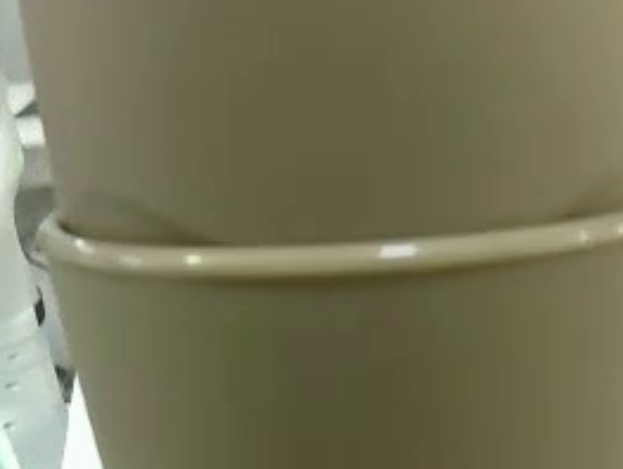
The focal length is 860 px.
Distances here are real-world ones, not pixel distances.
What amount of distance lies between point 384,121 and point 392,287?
0.49 inches

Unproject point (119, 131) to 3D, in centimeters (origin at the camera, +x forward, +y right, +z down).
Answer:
(6.9, -1.6, -0.9)

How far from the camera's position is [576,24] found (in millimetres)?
63

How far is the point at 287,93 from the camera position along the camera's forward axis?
0.063 meters

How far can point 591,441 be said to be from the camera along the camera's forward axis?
72mm

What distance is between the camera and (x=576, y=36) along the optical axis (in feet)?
0.209

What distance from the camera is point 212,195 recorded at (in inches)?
2.62

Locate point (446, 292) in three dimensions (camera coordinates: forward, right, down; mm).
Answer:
(64, 10, 4)

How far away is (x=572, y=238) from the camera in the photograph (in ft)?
0.216

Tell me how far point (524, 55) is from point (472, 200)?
0.012m

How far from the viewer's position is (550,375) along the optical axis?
0.224 ft

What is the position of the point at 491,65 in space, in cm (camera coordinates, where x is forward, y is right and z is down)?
(6.2, 1.3, -1.3)

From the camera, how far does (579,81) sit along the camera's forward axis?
0.212ft

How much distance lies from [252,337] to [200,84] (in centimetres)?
2.0

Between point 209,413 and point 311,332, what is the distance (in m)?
0.013

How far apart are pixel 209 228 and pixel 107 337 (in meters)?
0.016

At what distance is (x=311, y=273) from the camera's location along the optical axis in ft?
0.211
